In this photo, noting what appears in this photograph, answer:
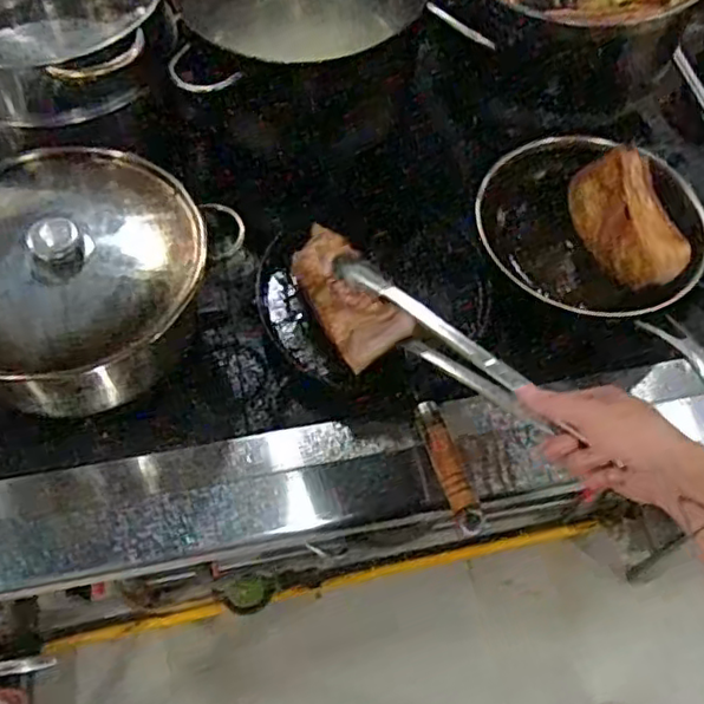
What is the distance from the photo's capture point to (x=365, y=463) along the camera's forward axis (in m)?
0.756

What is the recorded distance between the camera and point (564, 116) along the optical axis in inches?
34.03

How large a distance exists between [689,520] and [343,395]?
1.162ft

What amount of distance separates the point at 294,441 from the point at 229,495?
0.276ft

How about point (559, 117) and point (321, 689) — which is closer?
point (559, 117)

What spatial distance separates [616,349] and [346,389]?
30.5 cm

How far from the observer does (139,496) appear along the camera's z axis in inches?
28.55

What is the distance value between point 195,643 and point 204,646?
0.066ft

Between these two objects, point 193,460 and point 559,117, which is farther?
point 559,117

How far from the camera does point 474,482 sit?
2.473 feet

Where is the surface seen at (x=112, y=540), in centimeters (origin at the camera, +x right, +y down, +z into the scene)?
(-23.2, 18.2, 71.7)

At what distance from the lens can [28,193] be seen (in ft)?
2.282

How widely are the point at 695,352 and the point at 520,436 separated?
182mm

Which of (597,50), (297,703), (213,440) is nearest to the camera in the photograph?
(213,440)

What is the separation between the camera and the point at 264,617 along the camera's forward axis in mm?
1492

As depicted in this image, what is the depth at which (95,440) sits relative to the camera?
731mm

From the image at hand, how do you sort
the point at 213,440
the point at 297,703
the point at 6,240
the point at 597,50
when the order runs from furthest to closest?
the point at 297,703
the point at 597,50
the point at 213,440
the point at 6,240

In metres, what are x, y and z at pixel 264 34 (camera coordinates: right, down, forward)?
(-0.106, -0.382, 0.890)

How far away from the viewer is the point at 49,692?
129.7 cm

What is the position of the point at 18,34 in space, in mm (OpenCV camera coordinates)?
(-390, -370, 864)

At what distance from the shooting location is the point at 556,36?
81.6cm

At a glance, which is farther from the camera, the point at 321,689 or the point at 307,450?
the point at 321,689

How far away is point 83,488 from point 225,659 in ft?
2.839
